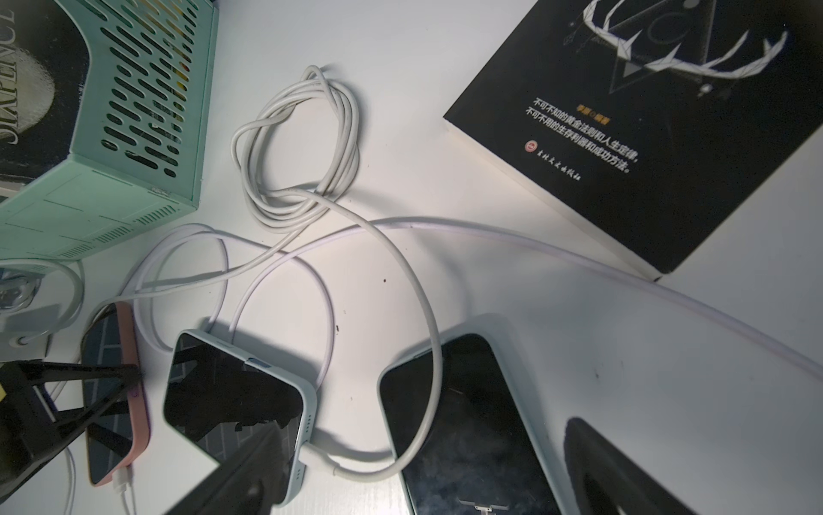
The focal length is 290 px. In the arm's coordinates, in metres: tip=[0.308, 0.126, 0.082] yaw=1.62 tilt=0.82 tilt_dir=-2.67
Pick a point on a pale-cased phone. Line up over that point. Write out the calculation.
Pale-cased phone: pixel (480, 401)
Going straight down, the gripper lands at: (464, 402)
Gap right in the image ≈ 0.008 m
Gap up in the image ≈ 0.002 m
Image right, in the arm's axes = (cos(yaw), sin(yaw)) = (cos(1.62), sin(1.62)) = (-0.049, 0.999)
Image up, in the arm's axes = (-sin(yaw), cos(yaw)) = (-0.999, -0.049)
Move = gap right * image right + gap up * image up = 0.008 * (-0.049, 0.999) + 0.002 * (-0.999, -0.049) = (-0.002, 0.008) m
Target = tip + move = (0.308, 0.126) + (-0.002, 0.008) = (0.306, 0.134) m
Length of the move = sqrt((-0.002)^2 + 0.008^2) = 0.008 m
Lined up to begin with (within 0.02 m)? 0.008 < 0.02, so yes
